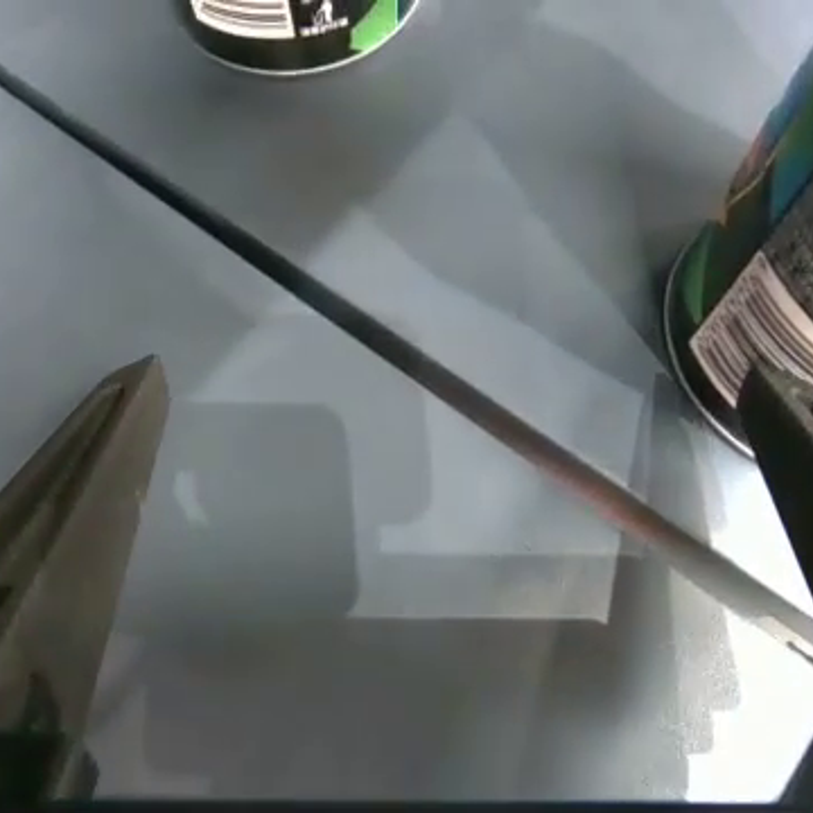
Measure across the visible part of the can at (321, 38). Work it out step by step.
True size ≈ 4.9 cm
Endpoints: (193, 38), (391, 38)
Apparent size = 391 - 193 = 198 px
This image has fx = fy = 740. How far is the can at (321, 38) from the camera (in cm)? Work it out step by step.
Distance from the camera = focal length × true size / apparent size = 740 × 4.9 / 198 = 18.3 cm
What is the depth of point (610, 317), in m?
0.163
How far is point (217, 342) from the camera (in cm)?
16.7
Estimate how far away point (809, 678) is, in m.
0.136
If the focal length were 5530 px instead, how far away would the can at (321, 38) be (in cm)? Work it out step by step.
Distance from the camera = focal length × true size / apparent size = 5530 × 4.9 / 198 = 136.9 cm
